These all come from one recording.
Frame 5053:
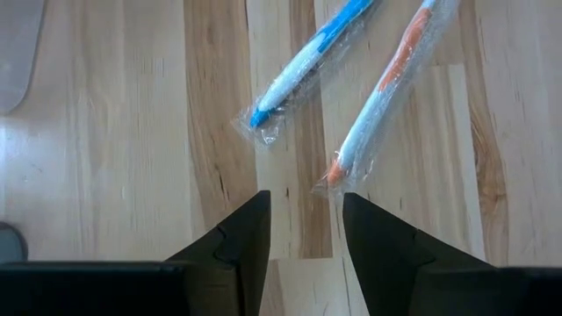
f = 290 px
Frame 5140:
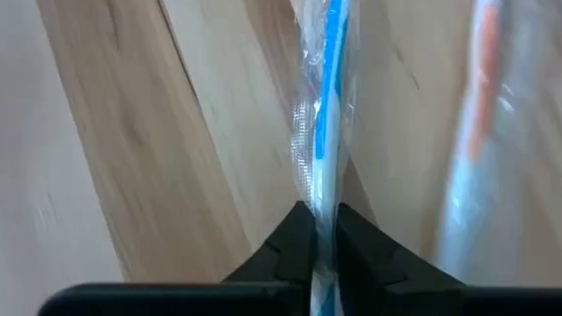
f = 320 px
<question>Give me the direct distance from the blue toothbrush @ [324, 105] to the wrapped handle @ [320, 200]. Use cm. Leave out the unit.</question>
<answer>3.4</answer>
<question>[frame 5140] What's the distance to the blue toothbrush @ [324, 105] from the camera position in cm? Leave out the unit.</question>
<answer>11.3</answer>
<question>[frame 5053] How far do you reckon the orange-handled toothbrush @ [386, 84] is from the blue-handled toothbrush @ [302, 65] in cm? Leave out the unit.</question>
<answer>5.3</answer>
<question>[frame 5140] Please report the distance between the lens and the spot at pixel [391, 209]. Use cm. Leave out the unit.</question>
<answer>11.0</answer>
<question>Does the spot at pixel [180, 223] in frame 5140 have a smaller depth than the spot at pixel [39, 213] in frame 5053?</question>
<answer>yes</answer>
